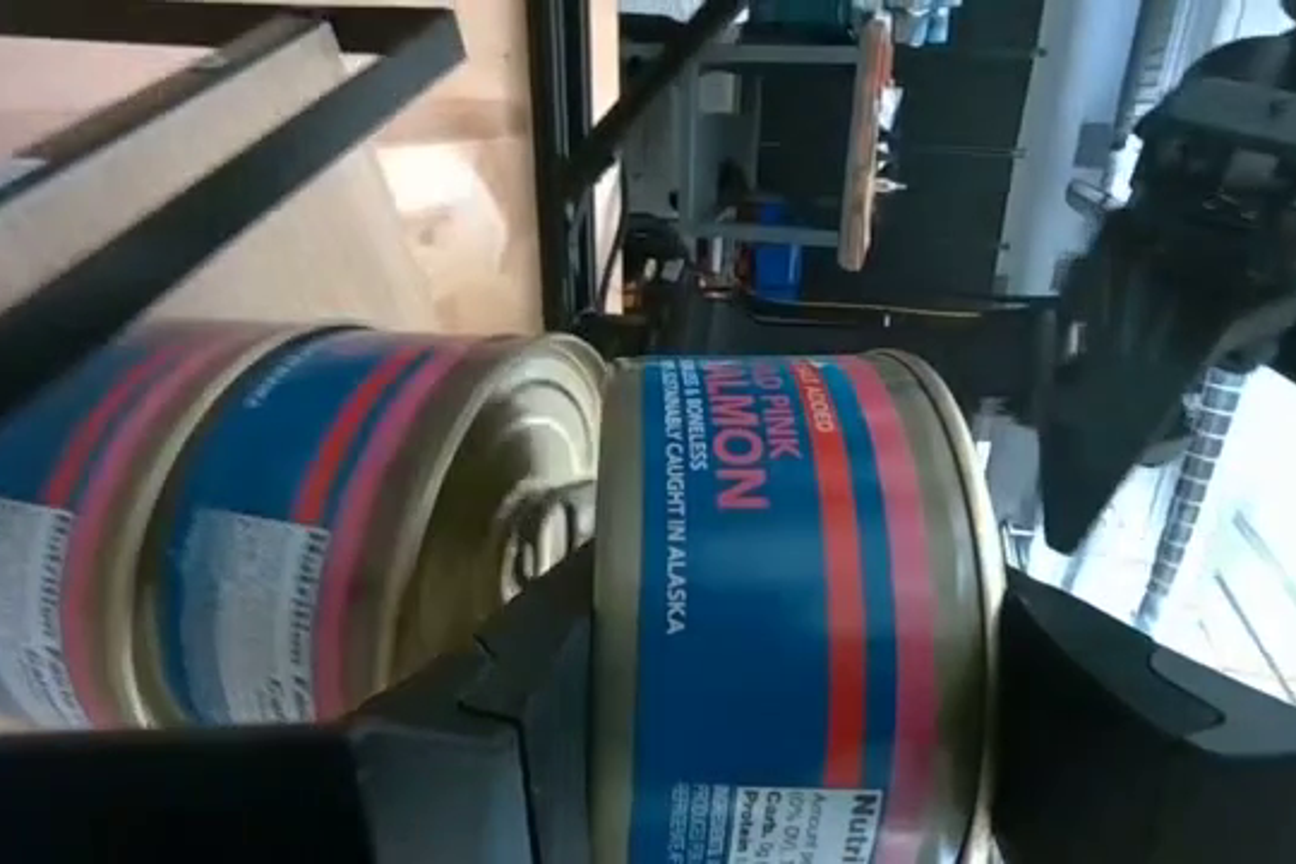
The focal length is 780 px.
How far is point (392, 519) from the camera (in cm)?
9.7
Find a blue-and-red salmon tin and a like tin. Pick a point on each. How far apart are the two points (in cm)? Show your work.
Blue-and-red salmon tin: at (790, 598), depth ≈ 8.1 cm
Like tin: at (248, 529), depth ≈ 9.9 cm
Gap in the image plane ≈ 6.8 cm
Depth gap = 9.9 − 8.1 = 1.8 cm
Distance = √(gap in the image plane² + depth gap²) = √(6.8² + 1.8²) = 7.0 cm
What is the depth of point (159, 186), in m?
0.139
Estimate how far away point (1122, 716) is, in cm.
6.2
